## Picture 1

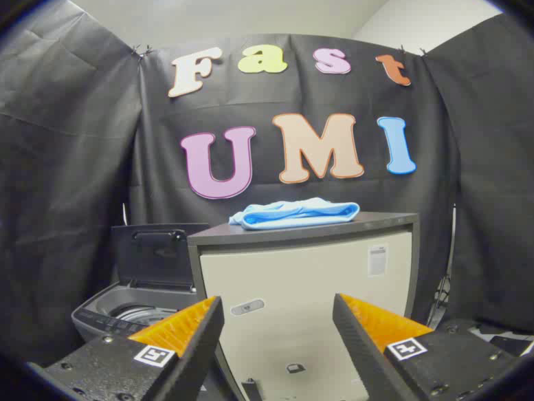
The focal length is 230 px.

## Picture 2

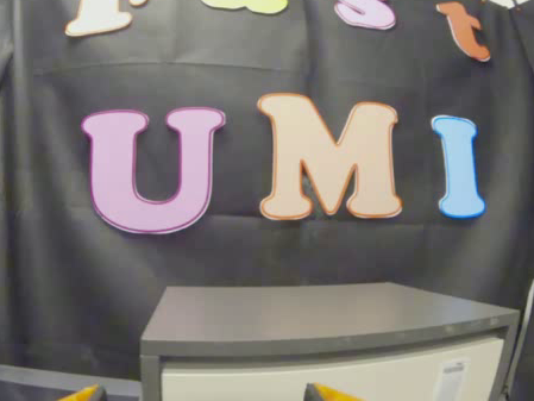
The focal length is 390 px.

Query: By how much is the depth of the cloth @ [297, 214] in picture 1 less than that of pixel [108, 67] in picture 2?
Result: 37.6 cm
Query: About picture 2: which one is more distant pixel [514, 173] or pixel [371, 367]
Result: Pixel [514, 173]
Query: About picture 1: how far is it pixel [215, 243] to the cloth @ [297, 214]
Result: Approximately 14.4 cm
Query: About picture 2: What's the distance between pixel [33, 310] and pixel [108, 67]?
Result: Approximately 61.5 cm
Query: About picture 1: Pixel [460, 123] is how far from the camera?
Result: Approximately 82.1 cm
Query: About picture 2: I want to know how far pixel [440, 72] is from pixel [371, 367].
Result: Approximately 89.9 cm
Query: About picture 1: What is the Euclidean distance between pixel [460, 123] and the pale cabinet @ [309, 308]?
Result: Approximately 131.3 cm
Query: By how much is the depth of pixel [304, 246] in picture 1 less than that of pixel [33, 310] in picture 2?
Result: 34.5 cm
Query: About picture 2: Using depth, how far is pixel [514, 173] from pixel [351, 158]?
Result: Approximately 48.2 cm
